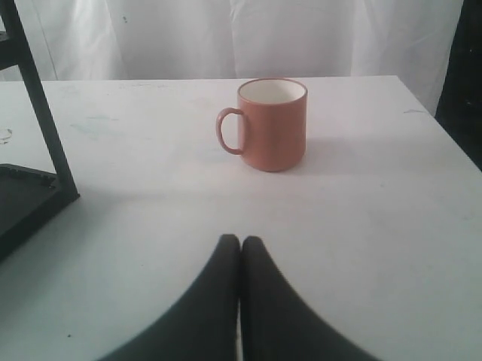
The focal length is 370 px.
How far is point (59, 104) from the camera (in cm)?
65.7
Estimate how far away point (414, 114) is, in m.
0.566
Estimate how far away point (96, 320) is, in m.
0.292
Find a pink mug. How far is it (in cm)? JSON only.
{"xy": [269, 122], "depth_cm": 41.4}
